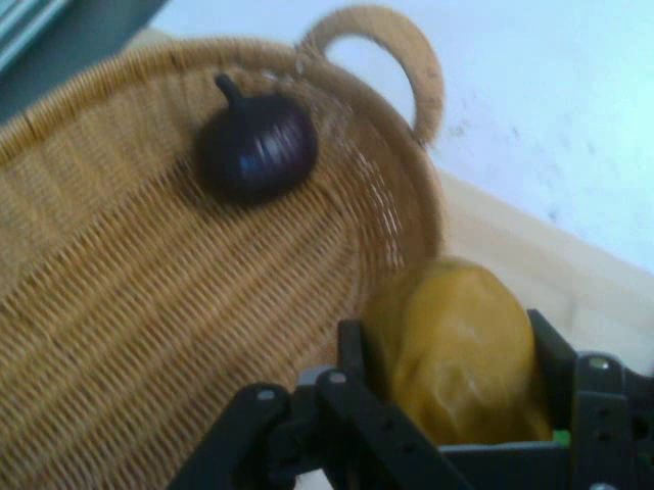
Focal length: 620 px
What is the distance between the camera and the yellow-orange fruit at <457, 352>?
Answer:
15.2 cm.
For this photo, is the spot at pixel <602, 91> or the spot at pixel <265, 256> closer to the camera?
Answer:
The spot at pixel <265, 256>.
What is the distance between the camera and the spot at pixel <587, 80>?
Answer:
48.8 cm.
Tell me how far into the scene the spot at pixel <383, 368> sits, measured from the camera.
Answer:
15.7 cm.
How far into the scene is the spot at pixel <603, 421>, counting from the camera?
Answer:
11.0 cm.
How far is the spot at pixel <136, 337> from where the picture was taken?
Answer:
38.8 cm.
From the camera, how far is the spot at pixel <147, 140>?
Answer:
42.5 cm.
